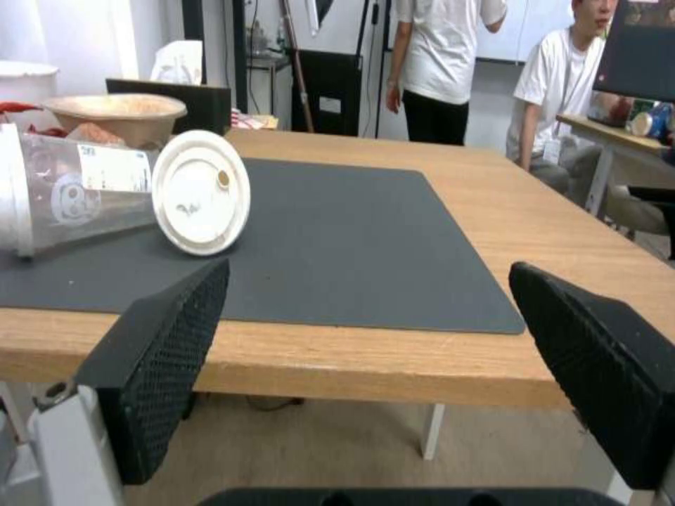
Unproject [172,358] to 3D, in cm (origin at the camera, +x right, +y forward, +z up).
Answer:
(-3.8, 7.8, -1.8)

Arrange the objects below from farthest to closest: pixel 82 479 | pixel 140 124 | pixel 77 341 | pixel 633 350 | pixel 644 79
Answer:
1. pixel 644 79
2. pixel 140 124
3. pixel 77 341
4. pixel 633 350
5. pixel 82 479

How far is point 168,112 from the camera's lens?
1.636 ft

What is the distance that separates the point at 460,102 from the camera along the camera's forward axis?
1753 millimetres

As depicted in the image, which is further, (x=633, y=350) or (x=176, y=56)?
(x=176, y=56)

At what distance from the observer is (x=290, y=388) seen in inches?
8.53

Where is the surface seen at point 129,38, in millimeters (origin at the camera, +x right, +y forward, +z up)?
(-444, 715, 345)

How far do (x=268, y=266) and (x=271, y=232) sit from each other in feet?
0.194

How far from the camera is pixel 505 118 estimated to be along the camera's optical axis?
2.852 m

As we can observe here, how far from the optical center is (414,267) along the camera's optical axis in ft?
1.060

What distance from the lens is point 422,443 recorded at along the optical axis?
41.78 inches

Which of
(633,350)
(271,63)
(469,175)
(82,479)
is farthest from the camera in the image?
(271,63)

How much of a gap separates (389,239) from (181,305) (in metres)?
0.300

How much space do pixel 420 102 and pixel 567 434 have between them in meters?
1.276

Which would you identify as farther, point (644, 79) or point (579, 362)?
point (644, 79)

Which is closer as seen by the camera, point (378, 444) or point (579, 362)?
point (579, 362)

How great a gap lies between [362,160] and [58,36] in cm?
66.6

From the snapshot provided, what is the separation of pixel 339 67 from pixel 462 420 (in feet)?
6.842

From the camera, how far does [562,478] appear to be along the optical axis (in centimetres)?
103.6

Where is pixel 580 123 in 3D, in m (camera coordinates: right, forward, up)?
(0.916, 1.287, 0.377)

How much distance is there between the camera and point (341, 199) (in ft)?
1.506

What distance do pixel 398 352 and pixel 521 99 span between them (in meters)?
1.766

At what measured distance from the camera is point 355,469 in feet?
3.310
